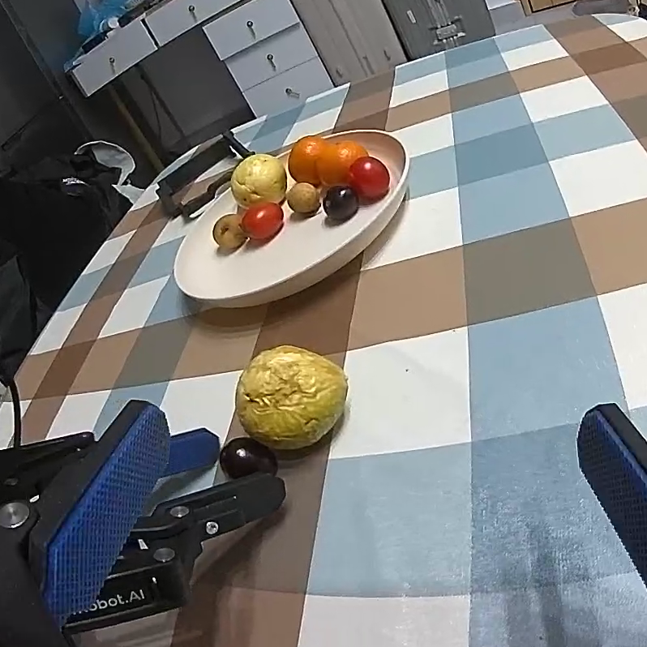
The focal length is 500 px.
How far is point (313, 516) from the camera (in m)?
0.212
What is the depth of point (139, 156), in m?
2.497
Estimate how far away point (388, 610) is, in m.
0.165
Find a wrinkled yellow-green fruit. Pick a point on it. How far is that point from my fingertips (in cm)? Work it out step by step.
Where the fingertips would meet: at (379, 410), depth ~ 12.9 cm
Wrinkled yellow-green fruit: at (289, 390), depth ~ 22.1 cm
Forward = object depth - fingertip depth = 22.1 - 12.9 = 9.2 cm
Right of the fingertips ~ -4.0 cm
Down from the fingertips ~ 1.7 cm
Straight-line distance = sqrt(forward**2 + right**2 + down**2) = sqrt(9.2**2 + (-4.0)**2 + 1.7**2) = 10.2 cm
